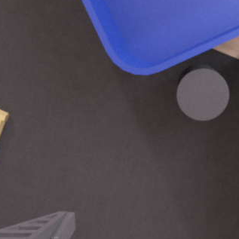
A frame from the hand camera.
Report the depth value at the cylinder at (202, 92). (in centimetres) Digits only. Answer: 25.9
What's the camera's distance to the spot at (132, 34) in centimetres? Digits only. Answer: 30.6
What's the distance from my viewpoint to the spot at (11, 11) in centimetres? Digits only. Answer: 32.1
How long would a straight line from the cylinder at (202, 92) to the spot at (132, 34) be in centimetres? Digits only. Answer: 7.8
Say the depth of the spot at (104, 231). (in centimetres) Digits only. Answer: 34.4
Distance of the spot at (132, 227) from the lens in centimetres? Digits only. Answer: 34.0
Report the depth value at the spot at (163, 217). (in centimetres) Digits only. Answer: 33.5
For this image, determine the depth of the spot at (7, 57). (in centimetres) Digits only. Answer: 32.8
